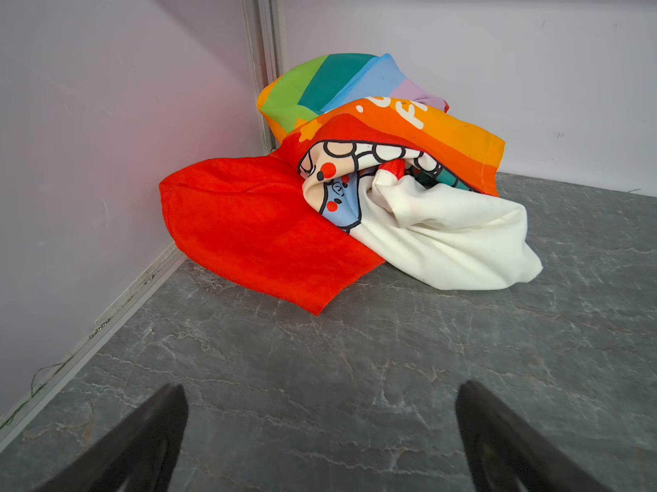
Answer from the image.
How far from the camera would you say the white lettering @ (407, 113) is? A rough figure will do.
28cm
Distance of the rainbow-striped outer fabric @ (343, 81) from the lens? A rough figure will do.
29cm
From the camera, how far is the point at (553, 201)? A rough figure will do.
33cm
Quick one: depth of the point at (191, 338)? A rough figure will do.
21cm
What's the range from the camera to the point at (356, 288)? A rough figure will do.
25cm
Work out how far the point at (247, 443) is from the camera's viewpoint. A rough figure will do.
16cm
